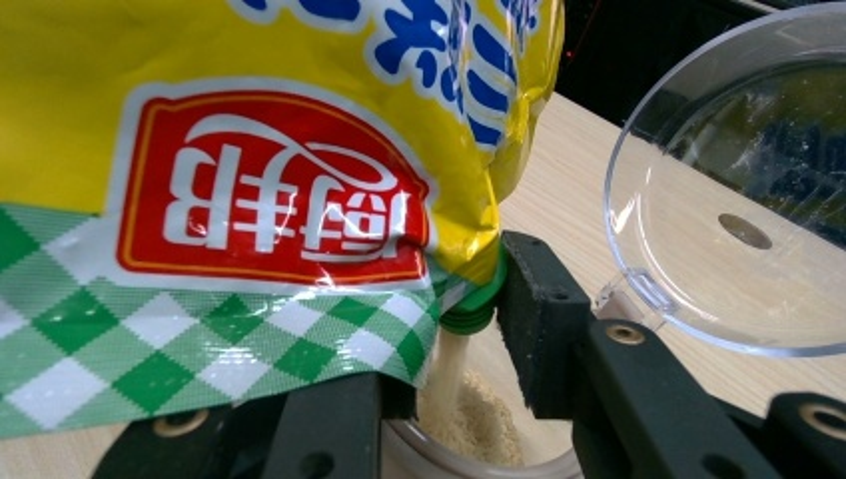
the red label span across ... 2.8 cm
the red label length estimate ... 4.4 cm
